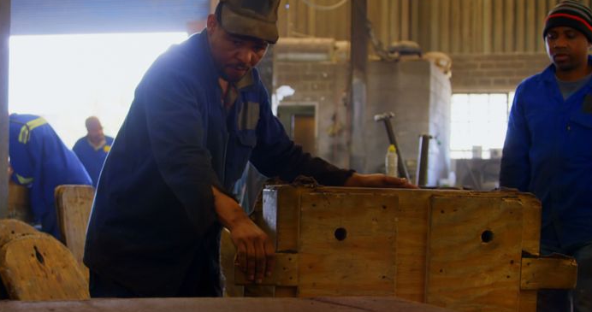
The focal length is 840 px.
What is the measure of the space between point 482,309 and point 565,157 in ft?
4.82

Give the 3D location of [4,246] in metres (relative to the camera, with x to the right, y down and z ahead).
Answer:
(-1.33, 0.41, 3.76)

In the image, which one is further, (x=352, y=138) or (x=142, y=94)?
(x=352, y=138)

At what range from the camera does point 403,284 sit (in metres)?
2.77

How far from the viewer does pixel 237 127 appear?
309cm

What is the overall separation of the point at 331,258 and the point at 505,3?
16486 millimetres

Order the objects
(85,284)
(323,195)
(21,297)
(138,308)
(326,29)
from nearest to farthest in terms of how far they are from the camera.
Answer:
(138,308) < (323,195) < (21,297) < (85,284) < (326,29)

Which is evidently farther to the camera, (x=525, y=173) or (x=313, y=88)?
(x=313, y=88)

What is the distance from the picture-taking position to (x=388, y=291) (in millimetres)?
2729

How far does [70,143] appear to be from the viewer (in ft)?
61.6

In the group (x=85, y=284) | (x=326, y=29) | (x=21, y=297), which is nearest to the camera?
(x=21, y=297)

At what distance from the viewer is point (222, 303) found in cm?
172

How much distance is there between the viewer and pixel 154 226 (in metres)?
2.86

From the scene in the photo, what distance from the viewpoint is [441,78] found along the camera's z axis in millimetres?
14771

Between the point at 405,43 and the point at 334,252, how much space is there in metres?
11.5

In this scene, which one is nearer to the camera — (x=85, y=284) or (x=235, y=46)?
(x=235, y=46)

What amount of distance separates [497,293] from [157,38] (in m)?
13.2

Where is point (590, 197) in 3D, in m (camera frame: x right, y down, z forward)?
(1.35, 0.19, 3.92)

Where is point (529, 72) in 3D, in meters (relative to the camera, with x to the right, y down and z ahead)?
(4.84, -1.73, 17.69)

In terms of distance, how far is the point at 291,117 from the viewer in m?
13.6

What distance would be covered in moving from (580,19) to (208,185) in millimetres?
2226

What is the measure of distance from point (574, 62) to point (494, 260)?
160 cm

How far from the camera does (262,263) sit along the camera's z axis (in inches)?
98.4
